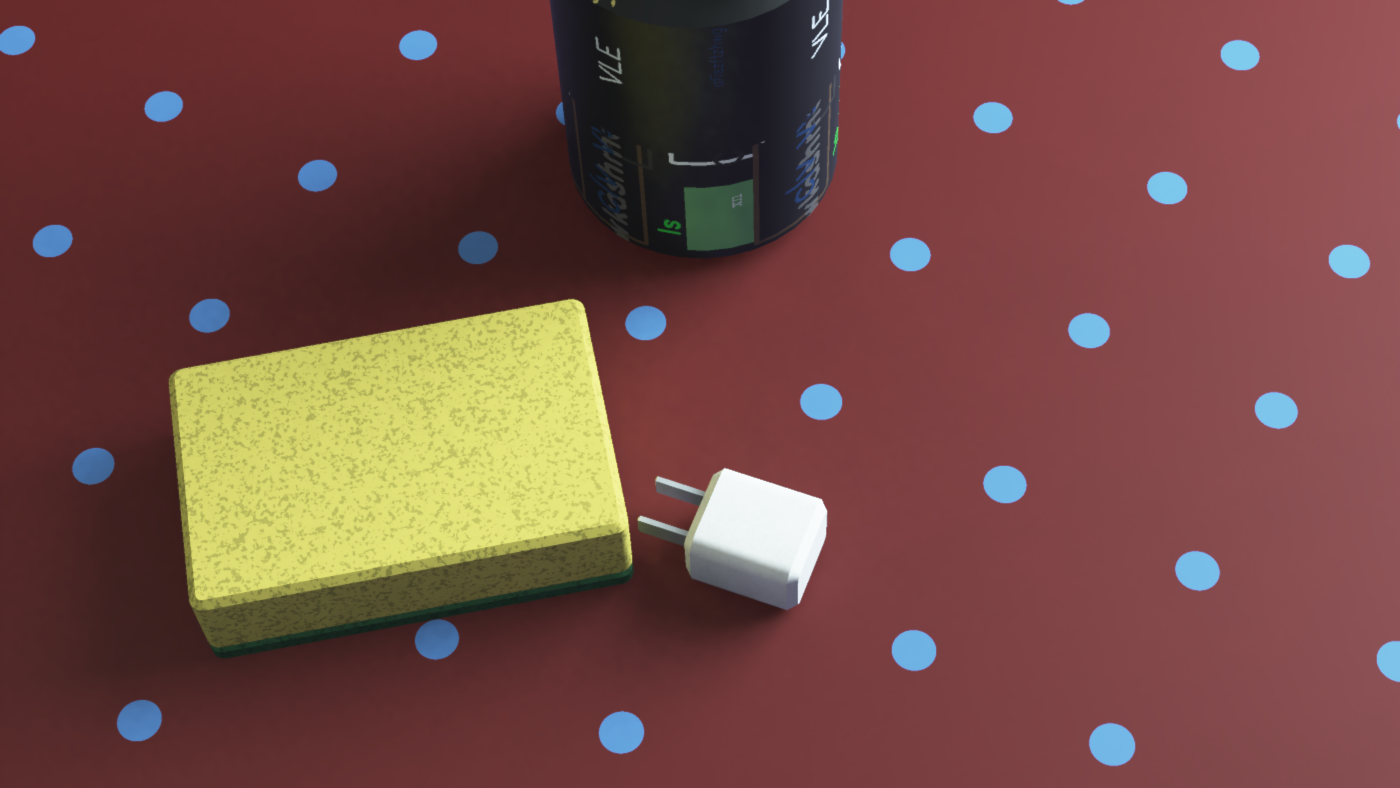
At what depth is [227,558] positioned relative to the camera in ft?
1.984

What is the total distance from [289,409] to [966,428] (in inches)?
7.27

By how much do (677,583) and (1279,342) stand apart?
18.4cm

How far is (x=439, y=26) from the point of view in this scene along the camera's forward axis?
0.735 m

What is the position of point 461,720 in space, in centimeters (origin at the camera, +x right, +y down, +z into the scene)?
(-6.2, 8.5, 61.4)

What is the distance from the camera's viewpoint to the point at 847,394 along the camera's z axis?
0.662m

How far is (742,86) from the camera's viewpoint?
0.616 meters

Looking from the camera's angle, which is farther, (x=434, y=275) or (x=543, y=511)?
(x=434, y=275)

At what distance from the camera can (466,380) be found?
630mm

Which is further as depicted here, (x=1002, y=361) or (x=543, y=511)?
(x=1002, y=361)

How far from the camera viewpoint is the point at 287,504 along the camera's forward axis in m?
0.612

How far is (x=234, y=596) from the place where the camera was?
1.967 feet

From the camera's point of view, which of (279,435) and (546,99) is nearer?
(279,435)

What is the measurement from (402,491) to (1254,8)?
1.015 ft

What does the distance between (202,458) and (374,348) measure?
0.178ft

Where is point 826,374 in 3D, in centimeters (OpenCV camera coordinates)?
(3.6, -0.5, 66.6)

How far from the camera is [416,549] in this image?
1.983ft
